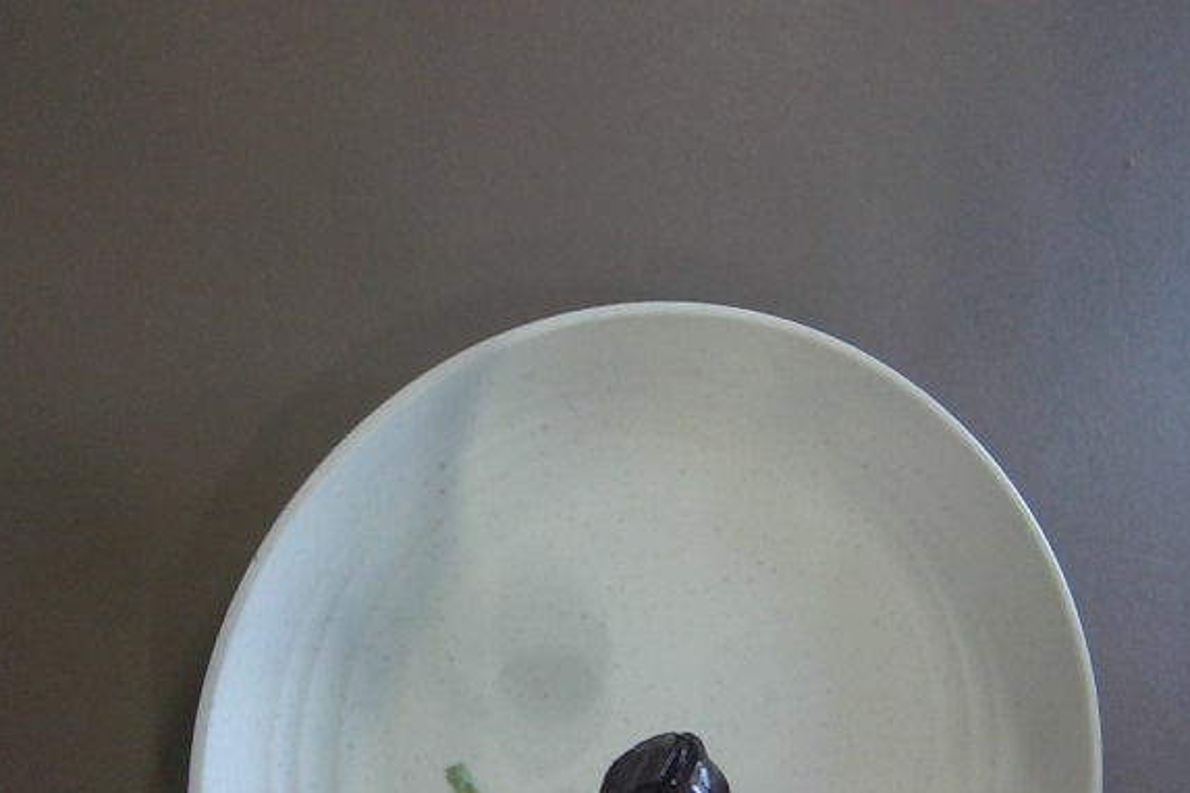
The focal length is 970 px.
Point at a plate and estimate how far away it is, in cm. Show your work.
Position in the image: (634, 520)
Edge pixels: (217, 649), (1085, 649)
Size in the image = 1085 − 217 = 868 px
Actual size ≈ 19.4 cm
Depth = focal length × actual size / size in the image = 970 × 19.4 / 868 = 21.7 cm
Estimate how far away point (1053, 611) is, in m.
0.229
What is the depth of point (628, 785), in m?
0.169
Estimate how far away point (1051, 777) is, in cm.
23.3
